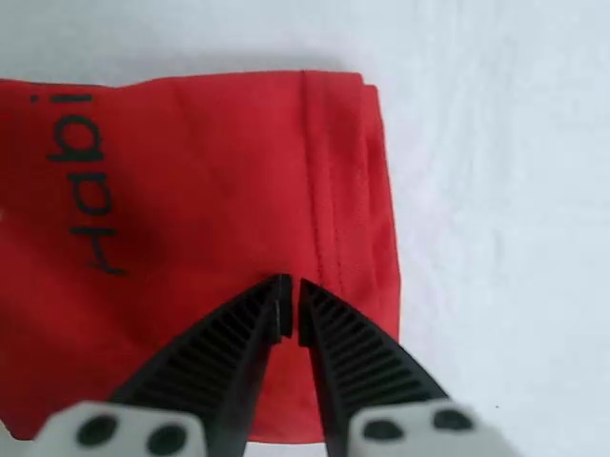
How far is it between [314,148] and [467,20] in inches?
2.31

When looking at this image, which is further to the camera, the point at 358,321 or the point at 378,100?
the point at 378,100

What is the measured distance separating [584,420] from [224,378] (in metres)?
0.188

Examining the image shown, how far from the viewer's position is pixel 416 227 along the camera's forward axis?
158 mm

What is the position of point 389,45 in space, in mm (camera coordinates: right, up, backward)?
(23, 56, -131)

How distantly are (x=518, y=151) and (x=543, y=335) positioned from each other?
8.1 cm

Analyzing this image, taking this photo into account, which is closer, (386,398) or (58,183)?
(386,398)

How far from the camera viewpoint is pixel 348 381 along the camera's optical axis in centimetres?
9.0

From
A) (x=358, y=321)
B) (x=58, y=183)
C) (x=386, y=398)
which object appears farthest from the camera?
(x=58, y=183)

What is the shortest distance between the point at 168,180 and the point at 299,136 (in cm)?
4.1

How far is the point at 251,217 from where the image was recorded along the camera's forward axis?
0.132 meters

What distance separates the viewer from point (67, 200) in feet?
0.430

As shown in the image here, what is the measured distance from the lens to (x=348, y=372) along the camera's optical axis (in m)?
0.093

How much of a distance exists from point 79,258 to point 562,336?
0.606 feet

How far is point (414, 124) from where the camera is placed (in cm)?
14.2

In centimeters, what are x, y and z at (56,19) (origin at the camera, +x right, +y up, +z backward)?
(-7.9, 6.4, -13.2)

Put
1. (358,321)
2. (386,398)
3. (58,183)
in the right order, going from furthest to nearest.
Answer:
(58,183)
(358,321)
(386,398)

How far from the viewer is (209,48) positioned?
13.4 centimetres

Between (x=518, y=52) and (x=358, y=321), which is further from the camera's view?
(x=518, y=52)

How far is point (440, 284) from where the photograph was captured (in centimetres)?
16.9

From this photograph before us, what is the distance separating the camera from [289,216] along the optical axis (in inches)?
5.22

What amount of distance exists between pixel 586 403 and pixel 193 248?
18.5cm

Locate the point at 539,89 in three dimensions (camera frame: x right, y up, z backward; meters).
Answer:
(0.071, 0.044, -0.135)
